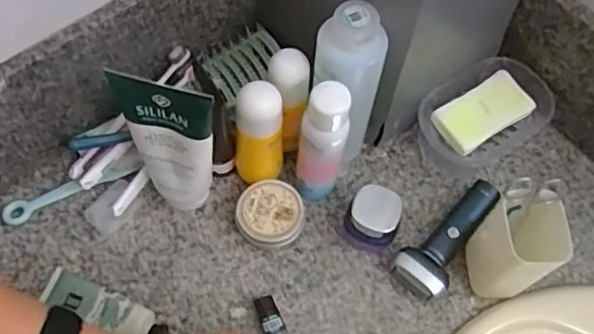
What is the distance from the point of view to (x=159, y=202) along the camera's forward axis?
635 millimetres

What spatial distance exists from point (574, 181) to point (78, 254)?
1.773 ft

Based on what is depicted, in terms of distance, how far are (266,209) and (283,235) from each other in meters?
0.032

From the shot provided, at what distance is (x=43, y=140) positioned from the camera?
24.31 inches

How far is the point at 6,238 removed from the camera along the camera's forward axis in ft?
1.980

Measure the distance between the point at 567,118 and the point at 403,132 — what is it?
0.594 ft

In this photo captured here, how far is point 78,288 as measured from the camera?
581 millimetres

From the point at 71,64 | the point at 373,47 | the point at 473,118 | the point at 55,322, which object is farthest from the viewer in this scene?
the point at 473,118

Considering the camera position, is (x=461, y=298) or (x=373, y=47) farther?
(x=461, y=298)

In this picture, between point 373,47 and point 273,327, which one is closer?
point 373,47

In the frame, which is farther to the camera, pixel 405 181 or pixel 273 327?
pixel 405 181

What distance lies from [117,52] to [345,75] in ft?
0.793

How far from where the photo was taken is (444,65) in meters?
0.653

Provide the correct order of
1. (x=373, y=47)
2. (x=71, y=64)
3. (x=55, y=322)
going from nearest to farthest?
(x=55, y=322)
(x=373, y=47)
(x=71, y=64)

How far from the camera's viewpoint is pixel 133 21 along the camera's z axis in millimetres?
589

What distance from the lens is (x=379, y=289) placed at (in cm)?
60.7

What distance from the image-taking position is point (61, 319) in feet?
1.331

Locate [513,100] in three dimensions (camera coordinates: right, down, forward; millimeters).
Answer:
(233, -72, 649)

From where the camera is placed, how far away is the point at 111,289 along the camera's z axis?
0.584 meters

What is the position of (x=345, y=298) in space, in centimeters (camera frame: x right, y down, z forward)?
(4.8, 13.2, 60.1)

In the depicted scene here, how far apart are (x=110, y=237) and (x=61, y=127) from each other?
0.127 metres

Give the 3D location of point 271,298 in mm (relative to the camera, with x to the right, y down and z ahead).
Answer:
(-24, 127, 574)

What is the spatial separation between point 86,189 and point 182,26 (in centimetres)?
20.1
